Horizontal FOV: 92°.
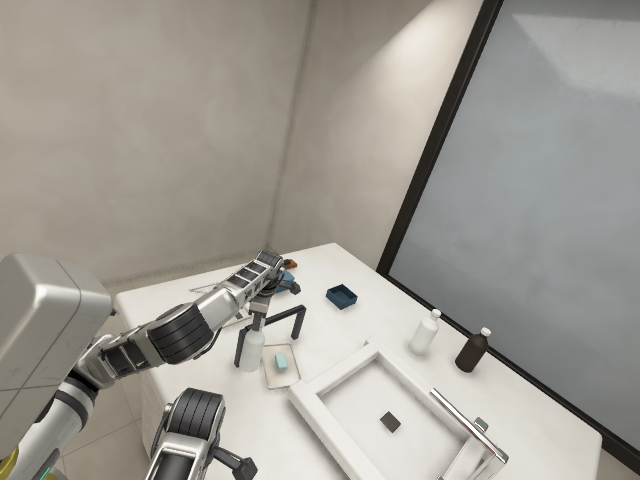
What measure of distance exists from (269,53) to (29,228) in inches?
80.32

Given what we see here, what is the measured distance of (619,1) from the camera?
123.2cm

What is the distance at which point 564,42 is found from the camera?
4.488ft

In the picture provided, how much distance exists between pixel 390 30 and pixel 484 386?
6.945 feet

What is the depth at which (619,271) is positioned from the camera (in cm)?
135.5

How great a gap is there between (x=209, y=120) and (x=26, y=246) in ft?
4.775

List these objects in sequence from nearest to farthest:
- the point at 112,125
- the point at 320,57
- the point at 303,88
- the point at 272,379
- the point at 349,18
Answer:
the point at 272,379, the point at 112,125, the point at 349,18, the point at 320,57, the point at 303,88

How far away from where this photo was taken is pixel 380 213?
7.516ft

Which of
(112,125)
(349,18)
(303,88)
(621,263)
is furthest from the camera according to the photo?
(303,88)

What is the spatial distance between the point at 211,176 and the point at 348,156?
3.780ft

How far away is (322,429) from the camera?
2.854 feet

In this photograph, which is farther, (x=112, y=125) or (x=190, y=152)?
(x=190, y=152)

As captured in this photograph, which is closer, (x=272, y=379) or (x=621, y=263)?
(x=272, y=379)

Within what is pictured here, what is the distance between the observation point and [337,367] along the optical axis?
1067 millimetres

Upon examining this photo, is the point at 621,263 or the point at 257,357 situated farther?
the point at 621,263

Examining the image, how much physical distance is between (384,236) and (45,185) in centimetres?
221.8

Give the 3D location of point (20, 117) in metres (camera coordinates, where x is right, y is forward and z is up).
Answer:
(-1.621, 1.668, 0.663)

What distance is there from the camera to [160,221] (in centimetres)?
248.3

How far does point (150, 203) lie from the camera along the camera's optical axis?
7.741 ft

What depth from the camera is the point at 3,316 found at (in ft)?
1.180

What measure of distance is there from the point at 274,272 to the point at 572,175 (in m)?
1.484

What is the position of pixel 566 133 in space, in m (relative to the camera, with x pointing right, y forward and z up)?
(1.128, 1.411, 0.487)

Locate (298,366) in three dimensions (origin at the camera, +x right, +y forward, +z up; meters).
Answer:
(-0.078, 1.116, -0.458)
